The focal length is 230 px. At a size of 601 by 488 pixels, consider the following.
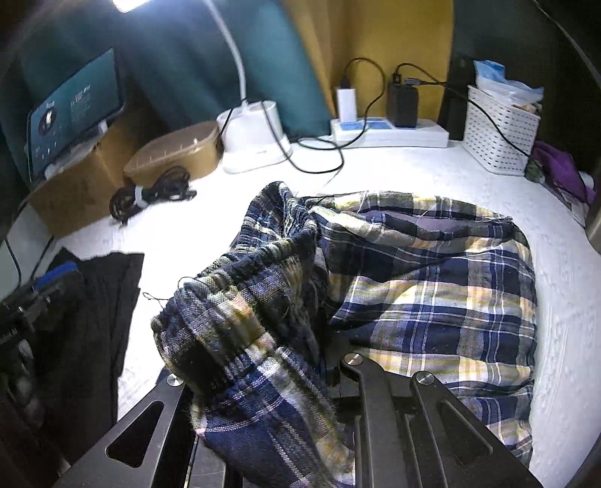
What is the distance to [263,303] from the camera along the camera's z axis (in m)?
0.071

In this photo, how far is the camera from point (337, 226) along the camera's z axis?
122 millimetres

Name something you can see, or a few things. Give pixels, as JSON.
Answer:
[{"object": "white textured mat", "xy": [564, 285]}]

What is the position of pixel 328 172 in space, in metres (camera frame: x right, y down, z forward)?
(0.038, -0.107, 0.277)

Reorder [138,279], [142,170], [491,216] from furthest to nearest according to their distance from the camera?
[142,170] → [138,279] → [491,216]

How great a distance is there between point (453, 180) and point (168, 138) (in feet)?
1.478

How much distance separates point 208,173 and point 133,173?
12.8 cm

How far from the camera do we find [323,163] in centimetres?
29.4

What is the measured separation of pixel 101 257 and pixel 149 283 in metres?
0.110

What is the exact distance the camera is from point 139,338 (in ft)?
0.556

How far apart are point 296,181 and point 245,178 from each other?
0.074 meters

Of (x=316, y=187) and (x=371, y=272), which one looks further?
(x=316, y=187)

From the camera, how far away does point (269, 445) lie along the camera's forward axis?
53 mm

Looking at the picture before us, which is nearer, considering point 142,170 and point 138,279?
point 138,279

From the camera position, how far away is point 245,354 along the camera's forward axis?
6.5 centimetres

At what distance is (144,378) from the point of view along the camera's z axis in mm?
146

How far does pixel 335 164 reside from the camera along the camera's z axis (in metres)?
0.288

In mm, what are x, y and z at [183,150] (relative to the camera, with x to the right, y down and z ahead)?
(-164, -152, 275)
